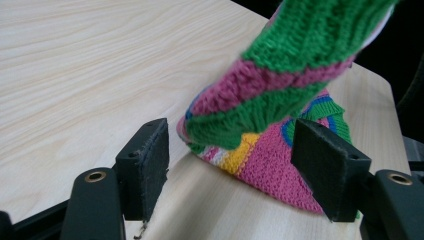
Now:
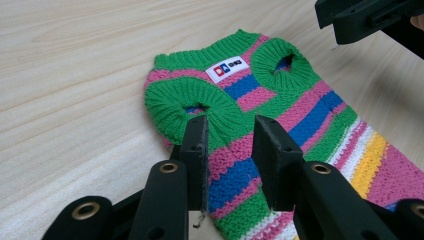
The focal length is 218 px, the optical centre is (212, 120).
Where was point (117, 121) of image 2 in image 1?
[32, 73]
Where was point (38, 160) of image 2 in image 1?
out of view
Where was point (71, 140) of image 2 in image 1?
out of view
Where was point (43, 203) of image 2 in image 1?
out of view
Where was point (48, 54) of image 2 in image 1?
out of view
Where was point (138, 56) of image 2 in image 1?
[51, 34]
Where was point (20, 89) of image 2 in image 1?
out of view
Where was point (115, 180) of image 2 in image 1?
[31, 107]
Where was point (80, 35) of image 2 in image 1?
out of view
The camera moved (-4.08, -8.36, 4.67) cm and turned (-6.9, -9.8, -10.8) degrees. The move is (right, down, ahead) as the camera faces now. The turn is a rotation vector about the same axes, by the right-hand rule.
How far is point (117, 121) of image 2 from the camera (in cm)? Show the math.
Same point in image 1: (32, 73)
Lens distortion: small
With the camera's turn undone = (32, 73) rotated by (6.9, 9.8, 10.8) degrees = (95, 24)
Shift in y = 24 - 121 = -97 px
Pixels from centre = 24 - 120 = -96 px
Depth = (focal length · move down - pixels from centre · move ahead) / shift = (218 · (-8.36) - (-96) · 4.67) / (-97) = (-1822.48 - (-448.32)) / (-97) = -1374.16 / (-97) = 14.2 cm
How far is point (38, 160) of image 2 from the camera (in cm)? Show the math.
Same point in image 1: out of view, so can't triangulate
Depth ≈ 11.6 cm
